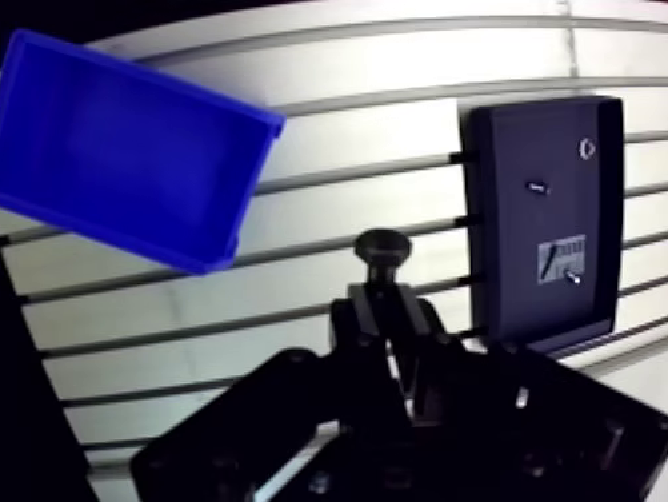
Q1. Distance of the spot at 110,179 from the lens?
A1. Around 13.0 inches

Q2. closest to cam between the spot at 44,95 and the spot at 434,135?
A2. The spot at 44,95

Q3. Distance of the spot at 314,143 from the lens?
A3. Around 13.8 inches

Q4. For the log: distance between the spot at 44,95 and the spot at 258,158?
A4. Around 6.0 inches

